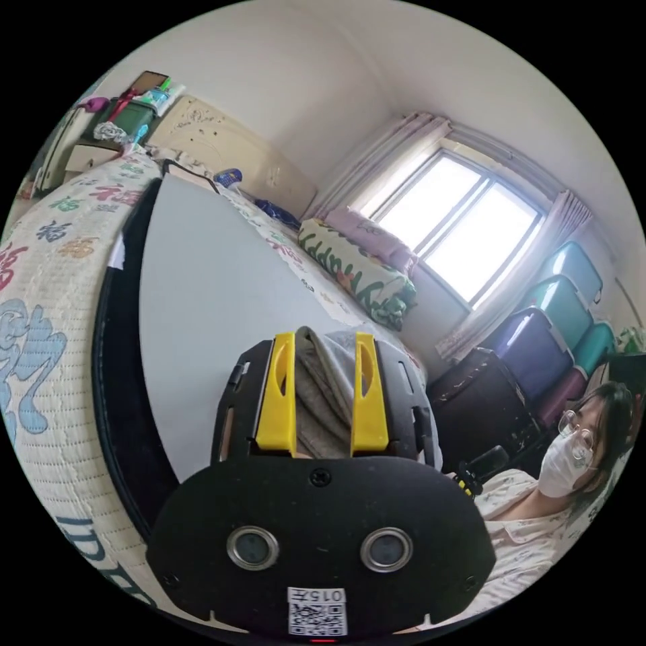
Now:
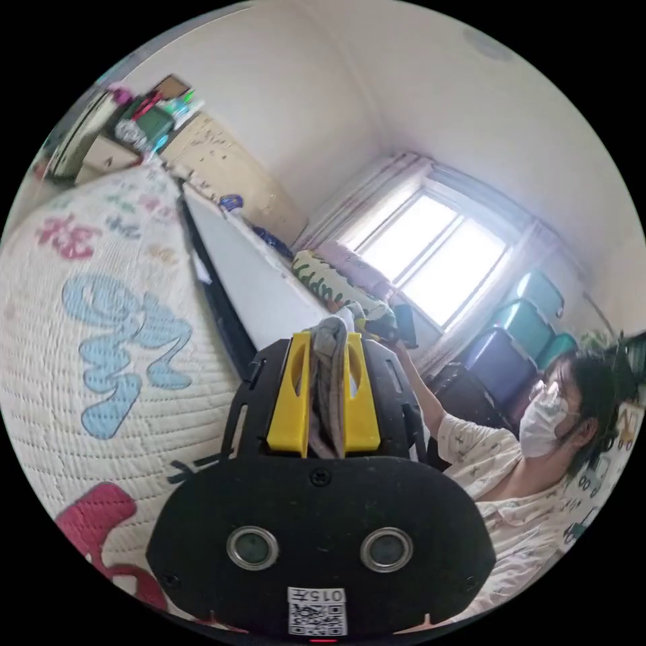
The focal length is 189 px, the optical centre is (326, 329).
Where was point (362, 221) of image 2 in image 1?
[375, 185]
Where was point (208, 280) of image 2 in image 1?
[119, 267]
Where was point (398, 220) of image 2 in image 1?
[416, 184]
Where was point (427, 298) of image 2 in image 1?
[452, 270]
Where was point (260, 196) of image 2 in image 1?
[262, 167]
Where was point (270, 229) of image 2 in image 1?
[274, 200]
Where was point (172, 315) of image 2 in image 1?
[50, 330]
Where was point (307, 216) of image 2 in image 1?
[316, 185]
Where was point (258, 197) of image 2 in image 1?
[260, 169]
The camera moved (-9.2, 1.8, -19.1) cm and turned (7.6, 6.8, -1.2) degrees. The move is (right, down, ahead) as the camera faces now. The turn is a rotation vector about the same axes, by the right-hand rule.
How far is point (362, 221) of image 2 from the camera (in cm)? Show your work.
Same point in image 1: (375, 185)
Lens distortion: too large to triangulate
Depth by eye ≈ 222.5 cm
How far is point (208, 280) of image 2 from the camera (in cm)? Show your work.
Same point in image 1: (119, 267)
Lens distortion: too large to triangulate
Depth by eye ≈ 33.3 cm
